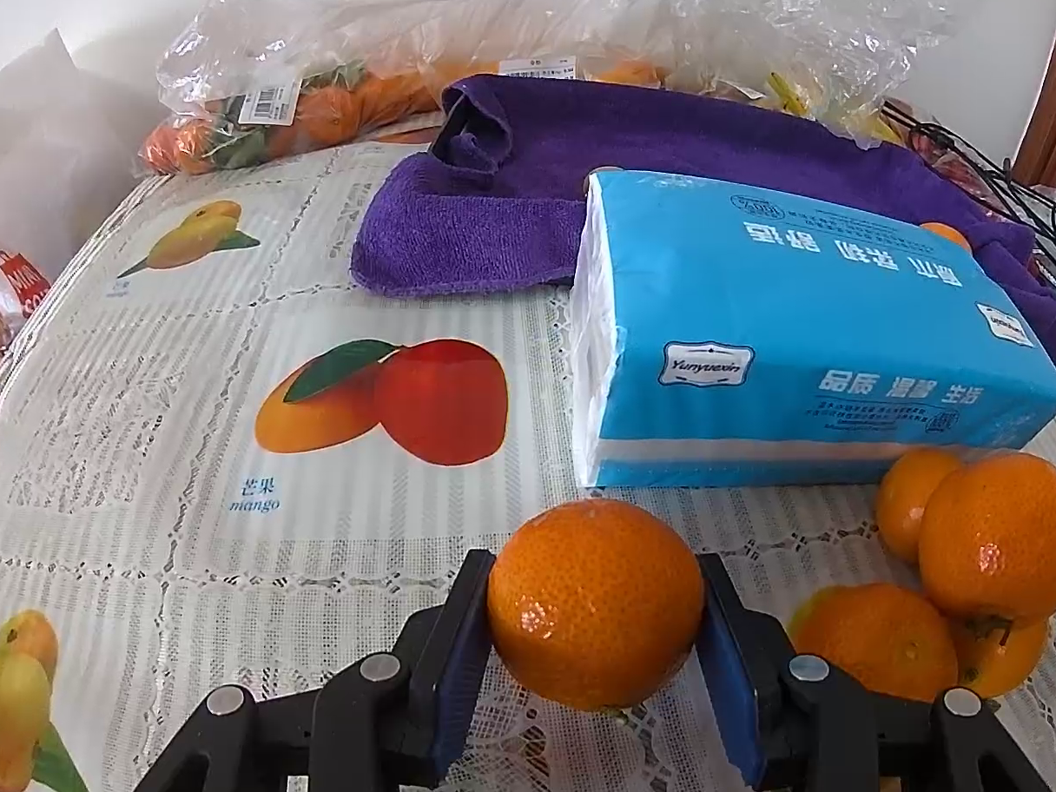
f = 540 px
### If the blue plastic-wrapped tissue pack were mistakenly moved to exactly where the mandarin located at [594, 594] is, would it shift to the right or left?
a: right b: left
b

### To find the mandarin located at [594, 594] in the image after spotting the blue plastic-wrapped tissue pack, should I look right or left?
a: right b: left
b

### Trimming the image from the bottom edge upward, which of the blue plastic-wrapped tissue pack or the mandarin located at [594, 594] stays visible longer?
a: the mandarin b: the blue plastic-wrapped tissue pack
b

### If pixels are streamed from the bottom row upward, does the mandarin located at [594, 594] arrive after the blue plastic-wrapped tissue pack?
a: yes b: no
b

